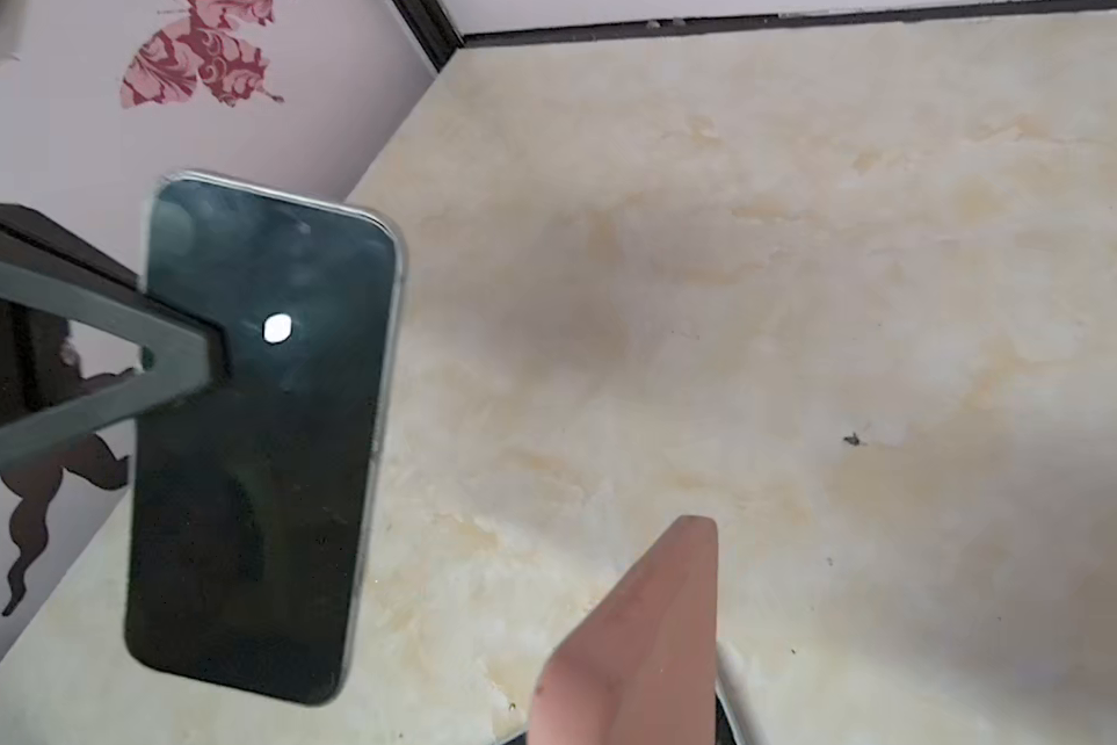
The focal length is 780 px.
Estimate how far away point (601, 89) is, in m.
0.64
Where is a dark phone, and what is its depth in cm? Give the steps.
Location: (254, 460)
Edges: (216, 684), (282, 195)
Size in pixels = sqrt((282 - 216)^2 + (684 - 195)^2) = 493 px
Actual size: about 14.0 cm
Depth = focal length * actual size / size in pixels = 780 * 14.0 / 493 = 22.2 cm
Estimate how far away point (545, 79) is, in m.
0.69
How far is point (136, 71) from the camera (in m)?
0.66
